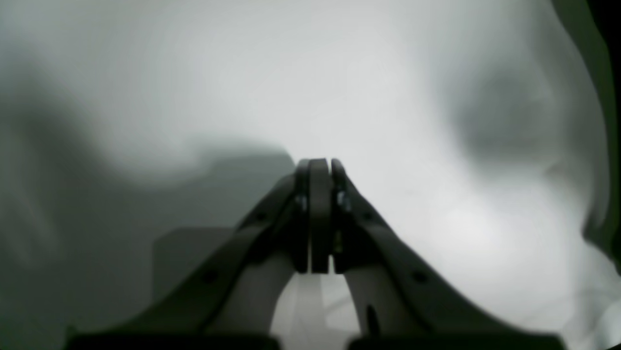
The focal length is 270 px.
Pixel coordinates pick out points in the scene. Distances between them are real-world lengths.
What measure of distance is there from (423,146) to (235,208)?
105 millimetres

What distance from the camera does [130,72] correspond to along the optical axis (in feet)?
0.470

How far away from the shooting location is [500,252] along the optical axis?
14.0 centimetres

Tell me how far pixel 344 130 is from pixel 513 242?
109mm

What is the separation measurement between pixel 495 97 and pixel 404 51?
0.053 metres

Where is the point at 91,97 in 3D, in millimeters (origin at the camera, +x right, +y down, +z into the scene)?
(-117, -42, 145)

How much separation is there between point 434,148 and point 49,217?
215 mm

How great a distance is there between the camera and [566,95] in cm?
13.4

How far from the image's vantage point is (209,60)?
14.1 cm

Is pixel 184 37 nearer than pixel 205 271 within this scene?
No

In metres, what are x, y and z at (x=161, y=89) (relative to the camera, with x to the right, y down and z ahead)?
(-0.079, -0.045, 0.143)

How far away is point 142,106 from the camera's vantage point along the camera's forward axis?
0.144m

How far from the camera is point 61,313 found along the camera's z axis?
153 mm

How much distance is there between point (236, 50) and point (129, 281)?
0.140 m

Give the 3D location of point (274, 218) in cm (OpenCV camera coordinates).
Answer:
(-1.1, 1.4, 8.3)

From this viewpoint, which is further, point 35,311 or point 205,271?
point 35,311

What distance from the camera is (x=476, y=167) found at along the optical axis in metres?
0.139

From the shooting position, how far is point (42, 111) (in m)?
0.147

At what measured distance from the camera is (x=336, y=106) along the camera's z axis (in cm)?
14.0

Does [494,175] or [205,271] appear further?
[494,175]

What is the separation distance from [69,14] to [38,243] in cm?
12.7
